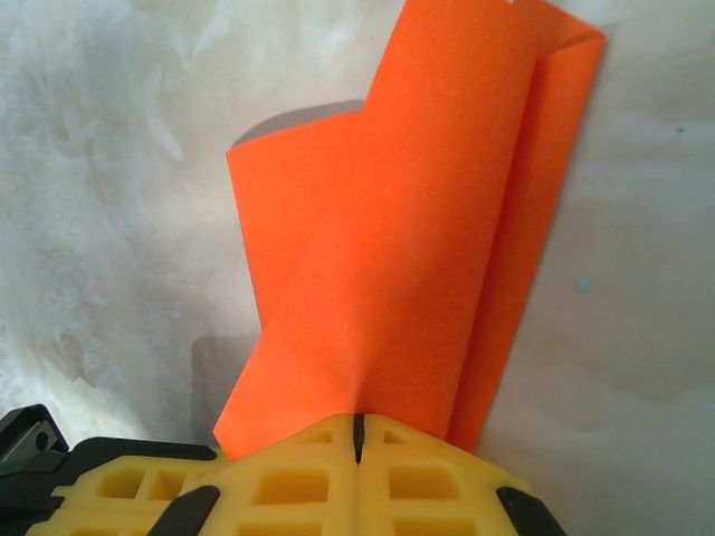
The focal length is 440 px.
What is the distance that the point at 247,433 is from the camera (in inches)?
4.88

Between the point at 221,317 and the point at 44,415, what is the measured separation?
83mm

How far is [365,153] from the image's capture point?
0.270 ft

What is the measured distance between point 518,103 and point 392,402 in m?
0.06

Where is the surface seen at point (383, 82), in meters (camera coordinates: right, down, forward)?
(0.005, -0.033, 0.077)

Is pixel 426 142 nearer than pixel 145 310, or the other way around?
pixel 426 142

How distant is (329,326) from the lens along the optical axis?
0.329 feet

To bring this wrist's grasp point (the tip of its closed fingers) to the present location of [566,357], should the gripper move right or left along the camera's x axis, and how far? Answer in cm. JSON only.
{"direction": "right", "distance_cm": 3.4}

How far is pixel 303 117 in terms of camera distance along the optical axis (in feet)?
0.30

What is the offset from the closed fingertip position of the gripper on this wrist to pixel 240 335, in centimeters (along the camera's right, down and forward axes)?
(-3.4, -1.8, 3.1)

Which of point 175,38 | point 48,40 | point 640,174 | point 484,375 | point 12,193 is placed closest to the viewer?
point 640,174

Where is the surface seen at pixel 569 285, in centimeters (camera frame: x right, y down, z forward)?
(3.3, 0.2, 6.9)

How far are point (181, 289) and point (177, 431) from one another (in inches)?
2.35

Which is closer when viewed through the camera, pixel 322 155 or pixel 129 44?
pixel 322 155

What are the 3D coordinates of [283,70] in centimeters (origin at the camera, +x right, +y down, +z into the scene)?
(-1.6, -4.3, 9.3)

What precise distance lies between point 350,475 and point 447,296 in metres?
0.04

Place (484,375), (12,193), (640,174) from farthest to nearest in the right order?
(12,193), (484,375), (640,174)

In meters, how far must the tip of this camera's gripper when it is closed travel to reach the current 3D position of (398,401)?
0.01

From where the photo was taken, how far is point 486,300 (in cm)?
7.9

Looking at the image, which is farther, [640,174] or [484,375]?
[484,375]

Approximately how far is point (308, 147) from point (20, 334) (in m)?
0.25

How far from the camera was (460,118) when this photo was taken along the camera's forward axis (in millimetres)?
71

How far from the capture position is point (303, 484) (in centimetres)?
7.2

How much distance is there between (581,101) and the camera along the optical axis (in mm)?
62

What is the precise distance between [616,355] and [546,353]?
0.034 ft

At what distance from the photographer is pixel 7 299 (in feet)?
0.82

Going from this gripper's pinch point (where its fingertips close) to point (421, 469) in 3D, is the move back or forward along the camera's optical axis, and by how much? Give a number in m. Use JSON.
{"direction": "back", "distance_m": 0.022}
